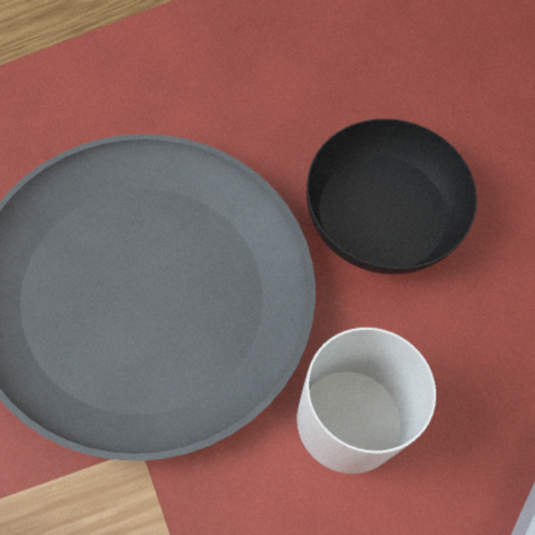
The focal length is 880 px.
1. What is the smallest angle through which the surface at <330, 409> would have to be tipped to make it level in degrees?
Roughly 0 deg
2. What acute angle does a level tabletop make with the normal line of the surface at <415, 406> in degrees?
Roughly 2 deg
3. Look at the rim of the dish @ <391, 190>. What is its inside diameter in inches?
Roughly 4.6 inches
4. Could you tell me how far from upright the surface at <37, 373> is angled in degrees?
Roughly 69 deg
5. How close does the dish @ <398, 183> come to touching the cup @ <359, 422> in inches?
Roughly 2.5 inches
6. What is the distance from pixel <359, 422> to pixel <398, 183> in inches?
Roughly 7.3 inches
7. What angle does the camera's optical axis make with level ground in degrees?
Roughly 66 deg
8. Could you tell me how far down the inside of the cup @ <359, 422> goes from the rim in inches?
Roughly 3.1 inches
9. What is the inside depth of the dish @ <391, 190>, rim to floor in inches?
Roughly 1.3 inches
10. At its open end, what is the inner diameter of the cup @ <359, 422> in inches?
Roughly 2.9 inches
